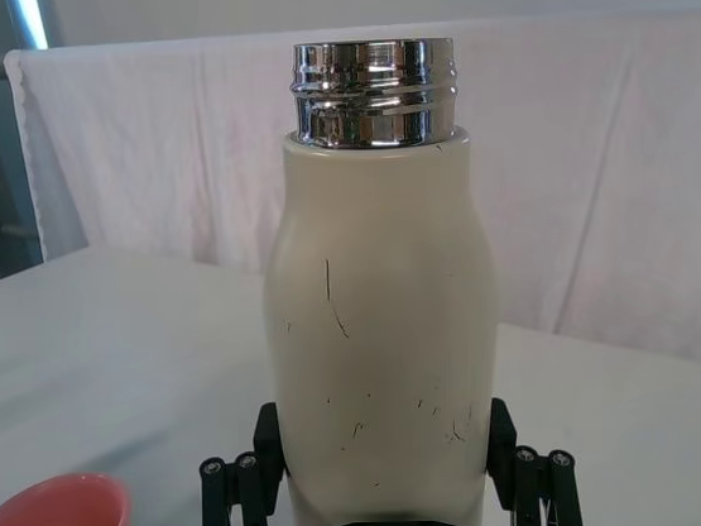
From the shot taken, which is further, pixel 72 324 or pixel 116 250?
pixel 116 250

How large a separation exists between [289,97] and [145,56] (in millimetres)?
261

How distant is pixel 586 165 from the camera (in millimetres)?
489

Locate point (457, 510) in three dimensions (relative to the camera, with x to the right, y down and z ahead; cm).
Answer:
(3.2, 7.4, 14.9)

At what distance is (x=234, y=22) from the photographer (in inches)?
36.81

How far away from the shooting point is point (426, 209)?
115 millimetres

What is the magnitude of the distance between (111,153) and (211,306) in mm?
400

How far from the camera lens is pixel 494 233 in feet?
1.823

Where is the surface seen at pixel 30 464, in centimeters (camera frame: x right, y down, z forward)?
(-24.0, 15.1, 37.9)

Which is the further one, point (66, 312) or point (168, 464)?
point (66, 312)

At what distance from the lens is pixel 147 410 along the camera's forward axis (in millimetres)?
433

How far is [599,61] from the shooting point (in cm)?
45.6

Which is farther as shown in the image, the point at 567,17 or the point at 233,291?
the point at 233,291

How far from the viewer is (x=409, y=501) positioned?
0.143 metres

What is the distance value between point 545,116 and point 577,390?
0.267m

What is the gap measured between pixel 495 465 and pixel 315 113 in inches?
4.69

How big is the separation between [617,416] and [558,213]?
0.705 ft

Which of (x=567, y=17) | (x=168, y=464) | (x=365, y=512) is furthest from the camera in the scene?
(x=567, y=17)

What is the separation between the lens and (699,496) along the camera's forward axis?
1.046ft

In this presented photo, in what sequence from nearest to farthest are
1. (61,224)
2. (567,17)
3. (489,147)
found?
(567,17) → (489,147) → (61,224)

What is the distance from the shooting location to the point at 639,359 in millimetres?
463

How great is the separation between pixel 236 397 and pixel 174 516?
0.125 meters

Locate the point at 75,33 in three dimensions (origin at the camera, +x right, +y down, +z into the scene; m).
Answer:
(-0.649, -0.541, 1.173)
